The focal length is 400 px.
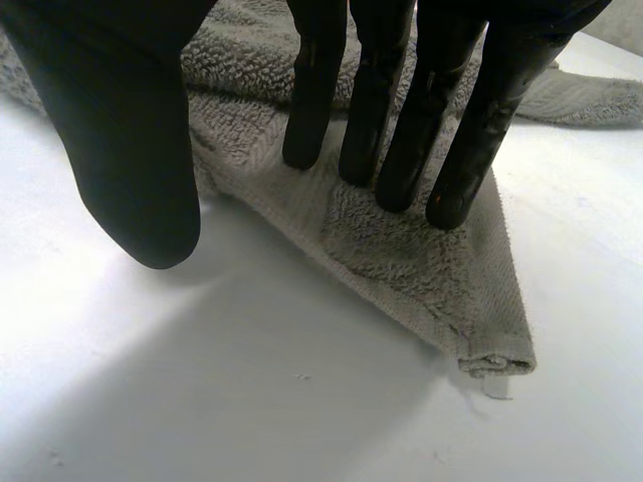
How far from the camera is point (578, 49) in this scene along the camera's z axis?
505mm

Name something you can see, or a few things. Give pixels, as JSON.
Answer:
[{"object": "towel", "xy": [402, 252]}]

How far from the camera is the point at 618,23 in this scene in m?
0.537

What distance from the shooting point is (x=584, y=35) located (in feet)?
1.814
